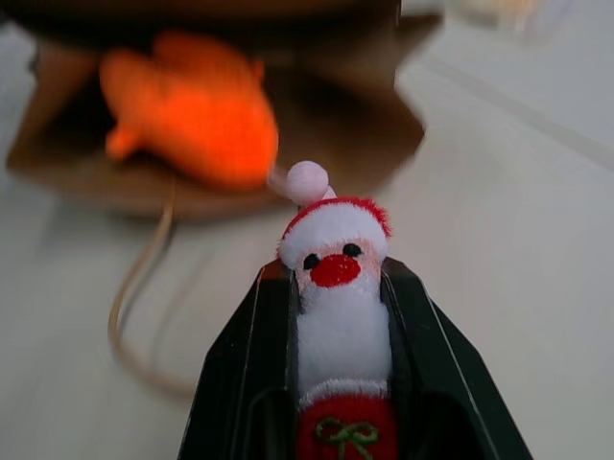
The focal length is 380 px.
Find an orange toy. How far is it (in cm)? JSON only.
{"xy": [190, 104], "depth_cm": 17.0}
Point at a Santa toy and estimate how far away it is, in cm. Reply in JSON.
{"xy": [333, 246], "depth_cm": 8.3}
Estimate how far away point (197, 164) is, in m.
0.174
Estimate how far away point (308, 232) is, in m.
0.089
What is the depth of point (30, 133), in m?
0.164
